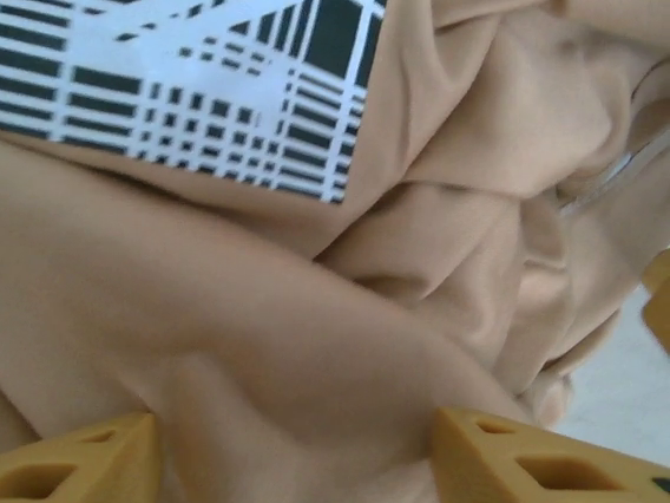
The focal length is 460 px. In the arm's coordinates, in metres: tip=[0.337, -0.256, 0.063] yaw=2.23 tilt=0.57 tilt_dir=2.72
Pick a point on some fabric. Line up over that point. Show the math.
Fabric: pixel (294, 332)
Spot straight below the gripper: (291, 429)
Error right in the image: about -0.002 m
Error up in the image: about 0.023 m
Image right, in the arm's axes = (cos(yaw), sin(yaw)) = (cos(2.23), sin(2.23)) = (-0.612, 0.790)
Image up, in the arm's axes = (-sin(yaw), cos(yaw)) = (-0.790, -0.612)
Move = error right * image right + error up * image up = -0.002 * (-0.612, 0.790) + 0.023 * (-0.790, -0.612) = (-0.017, -0.016) m
New position = tip + move = (0.337, -0.256) + (-0.017, -0.016) = (0.320, -0.272) m
Length of the move = sqrt((-0.017)^2 + (-0.016)^2) = 0.023 m
Lined up already (within 0.02 m)? 0.023 >= 0.02, so no
